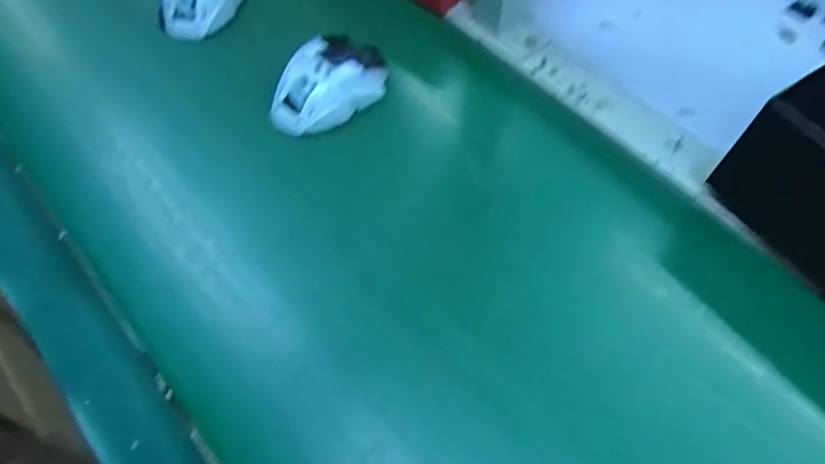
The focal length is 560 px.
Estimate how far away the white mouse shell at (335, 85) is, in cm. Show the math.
Opposite edges: (275, 87), (387, 87)
True size ≈ 9.5 cm
Size in the image = 387 - 275 = 112 px
Depth = focal length * true size / size in the image = 560 * 9.5 / 112 = 47.5 cm
